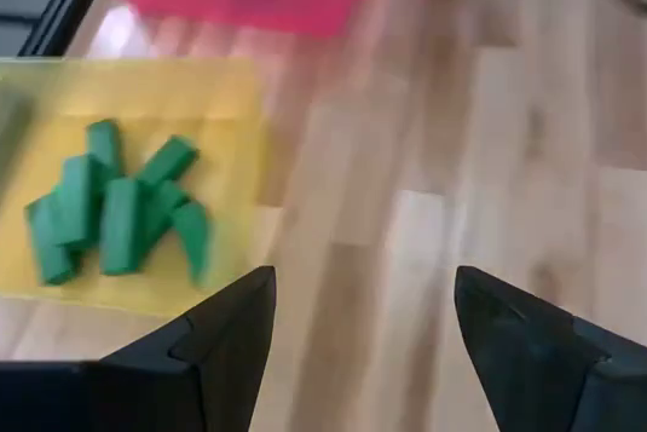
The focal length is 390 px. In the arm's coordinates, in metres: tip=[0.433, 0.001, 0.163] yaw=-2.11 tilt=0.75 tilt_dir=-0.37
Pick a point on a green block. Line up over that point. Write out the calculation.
Green block: pixel (174, 157)
Spot straight below the gripper: (390, 340)
Error right in the image ≈ -0.166 m
Error up in the image ≈ 0.143 m
Image right, in the arm's axes = (cos(yaw), sin(yaw)) = (cos(-2.11), sin(-2.11)) = (-0.513, -0.858)
Image up, in the arm's axes = (-sin(yaw), cos(yaw)) = (0.858, -0.513)
Move = error right · image right + error up · image up = -0.166 · (-0.513, -0.858) + 0.143 · (0.858, -0.513) = (0.208, 0.069) m
Goal = tip + move = (0.433, 0.001) + (0.208, 0.069) = (0.641, 0.070) m
Length of the move = √(0.208² + 0.069²) = 0.219 m
Lined up already (within 0.02 m)? 0.219 ≥ 0.02, so no
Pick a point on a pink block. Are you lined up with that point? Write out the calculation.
Pink block: pixel (313, 15)
Spot straight below the gripper: (390, 340)
Error right in the image ≈ -0.050 m
Error up in the image ≈ 0.271 m
Image right, in the arm's axes = (cos(yaw), sin(yaw)) = (cos(-2.11), sin(-2.11)) = (-0.513, -0.858)
Image up, in the arm's axes = (-sin(yaw), cos(yaw)) = (0.858, -0.513)
Move = error right · image right + error up · image up = -0.050 · (-0.513, -0.858) + 0.271 · (0.858, -0.513) = (0.258, -0.096) m
Goal = tip + move = (0.433, 0.001) + (0.258, -0.096) = (0.691, -0.095) m
Length of the move = √(0.258² + (-0.096)²) = 0.275 m
Lined up (within 0.02 m)? 0.275 ≥ 0.02, so no
